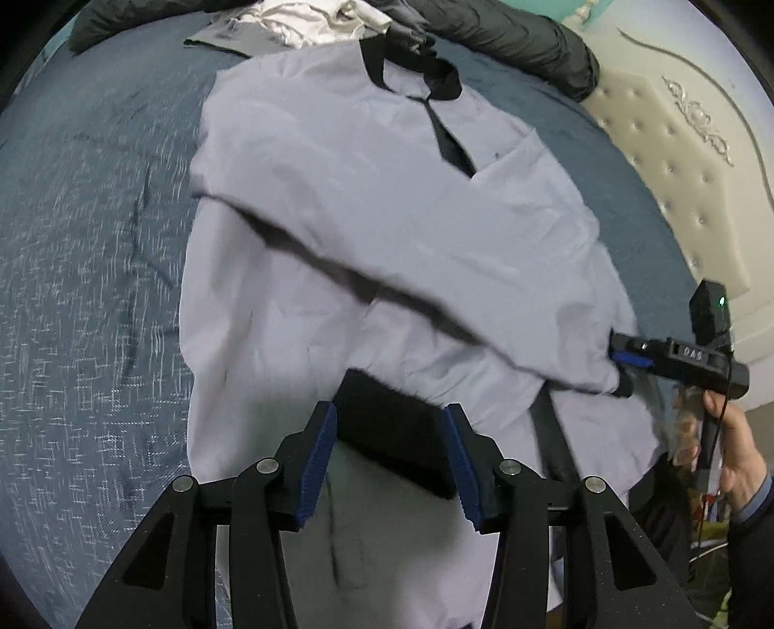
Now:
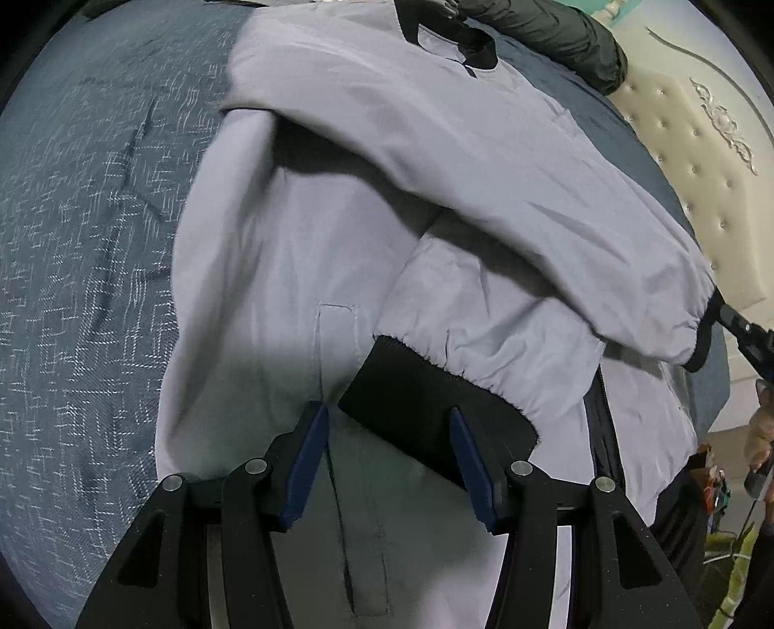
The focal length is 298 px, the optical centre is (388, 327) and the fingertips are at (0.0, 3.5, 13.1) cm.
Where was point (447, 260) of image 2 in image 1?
[397, 307]
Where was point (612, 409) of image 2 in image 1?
[562, 417]
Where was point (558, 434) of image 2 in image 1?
[507, 440]
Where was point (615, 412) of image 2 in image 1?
[566, 419]
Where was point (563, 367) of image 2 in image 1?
[503, 386]
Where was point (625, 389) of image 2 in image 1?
[574, 400]
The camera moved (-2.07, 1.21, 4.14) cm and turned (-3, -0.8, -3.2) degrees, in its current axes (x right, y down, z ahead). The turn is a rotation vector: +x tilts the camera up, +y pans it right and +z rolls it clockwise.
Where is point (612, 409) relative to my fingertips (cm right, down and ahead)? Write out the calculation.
Match in image 1: (562, 417)
Lens distortion: too large to triangulate
Depth by eye: about 16.7 cm
Right of the camera: about 16.5 cm
Down from the camera: about 6.0 cm
From the fingertips = (right, down, depth) - fingertips = (16.5, 6.0, 16.7) - (0.0, 3.5, 13.1) = (16.5, 2.5, 3.6) cm
Would closing now pinch that exact spot? no
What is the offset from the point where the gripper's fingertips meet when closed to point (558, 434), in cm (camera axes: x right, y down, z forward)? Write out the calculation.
Match in image 1: (507, 440)
Lens distortion: too large to triangulate
Depth by eye: about 13.8 cm
Right of the camera: about 9.5 cm
Down from the camera: about 5.9 cm
From the fingertips = (right, down, depth) - fingertips = (9.5, 5.9, 13.8) - (0.0, 3.5, 13.1) = (9.5, 2.4, 0.7) cm
Would closing now pinch that exact spot? no
